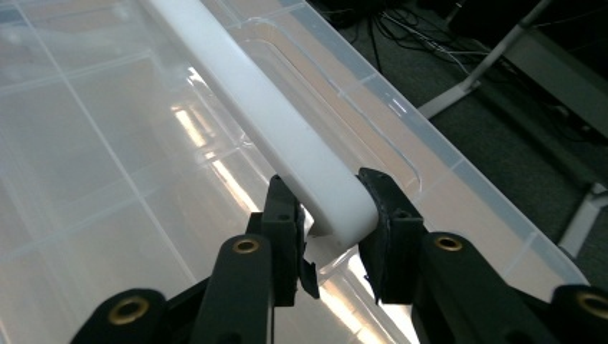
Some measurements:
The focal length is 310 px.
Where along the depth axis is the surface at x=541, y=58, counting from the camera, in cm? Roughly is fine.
125 cm
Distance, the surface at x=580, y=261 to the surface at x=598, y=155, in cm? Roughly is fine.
69 cm
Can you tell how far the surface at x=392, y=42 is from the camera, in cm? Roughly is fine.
161 cm
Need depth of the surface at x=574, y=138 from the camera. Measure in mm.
1573 mm
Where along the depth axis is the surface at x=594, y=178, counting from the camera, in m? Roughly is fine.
1.46 m
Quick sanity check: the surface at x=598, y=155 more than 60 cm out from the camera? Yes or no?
yes
